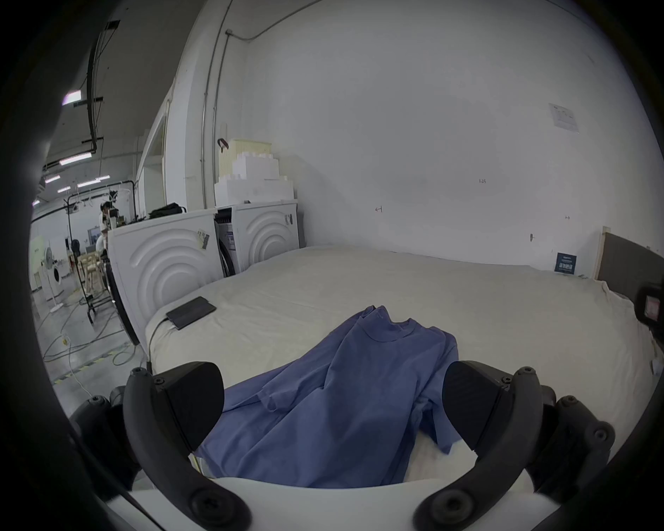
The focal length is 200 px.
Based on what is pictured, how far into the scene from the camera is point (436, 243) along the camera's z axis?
3.586 ft

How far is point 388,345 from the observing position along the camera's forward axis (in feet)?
1.335

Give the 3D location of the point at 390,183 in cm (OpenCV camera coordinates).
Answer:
(36.4, -50.9, 114.2)

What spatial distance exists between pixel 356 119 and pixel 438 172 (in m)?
0.651

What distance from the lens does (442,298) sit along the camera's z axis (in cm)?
57.1

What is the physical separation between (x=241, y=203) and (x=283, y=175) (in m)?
0.654

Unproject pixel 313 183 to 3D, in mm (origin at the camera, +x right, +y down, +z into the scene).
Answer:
(-138, -618, 1431)

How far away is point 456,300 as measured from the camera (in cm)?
54.9

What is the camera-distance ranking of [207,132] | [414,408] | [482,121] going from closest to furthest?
[414,408]
[482,121]
[207,132]

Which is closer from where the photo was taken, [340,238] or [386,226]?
[386,226]

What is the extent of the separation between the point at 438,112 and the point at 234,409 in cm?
150.9

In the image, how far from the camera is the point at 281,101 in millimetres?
1345

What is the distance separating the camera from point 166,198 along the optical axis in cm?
163.6

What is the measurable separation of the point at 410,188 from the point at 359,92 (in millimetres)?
775

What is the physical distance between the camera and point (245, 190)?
1.069 m

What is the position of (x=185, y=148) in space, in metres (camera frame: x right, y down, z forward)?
(-1.304, -1.037, 1.261)

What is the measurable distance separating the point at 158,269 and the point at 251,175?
0.766m

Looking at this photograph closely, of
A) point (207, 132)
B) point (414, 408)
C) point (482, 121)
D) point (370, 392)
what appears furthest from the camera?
point (207, 132)

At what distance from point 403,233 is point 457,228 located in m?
0.342

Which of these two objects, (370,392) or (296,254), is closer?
(370,392)

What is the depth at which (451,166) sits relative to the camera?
915 millimetres

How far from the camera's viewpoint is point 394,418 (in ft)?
0.717

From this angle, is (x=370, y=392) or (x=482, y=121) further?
(x=482, y=121)
